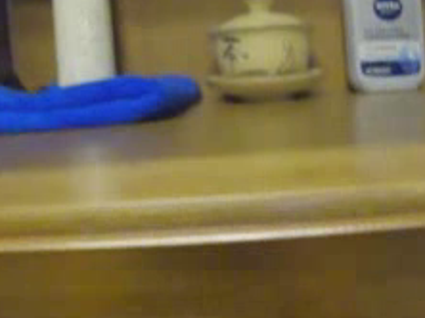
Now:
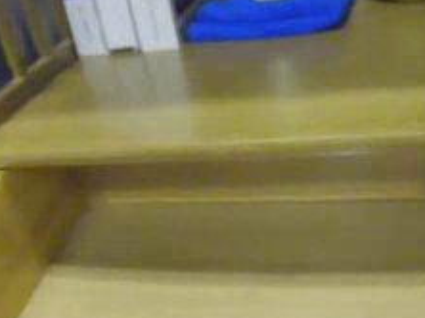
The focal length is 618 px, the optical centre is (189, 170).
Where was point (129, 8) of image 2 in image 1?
out of view
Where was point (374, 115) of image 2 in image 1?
[194, 193]
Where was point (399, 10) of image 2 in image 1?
[252, 112]
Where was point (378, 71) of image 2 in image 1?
[209, 150]
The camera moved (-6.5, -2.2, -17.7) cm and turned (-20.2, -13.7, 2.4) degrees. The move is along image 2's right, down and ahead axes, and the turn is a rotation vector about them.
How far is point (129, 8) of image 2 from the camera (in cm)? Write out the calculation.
In image 1: out of view, so can't triangulate
Depth by eye ~ 52.9 cm
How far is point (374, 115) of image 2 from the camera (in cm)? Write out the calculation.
In image 1: (194, 193)
Lens distortion: too large to triangulate
Depth by eye ~ 35.7 cm
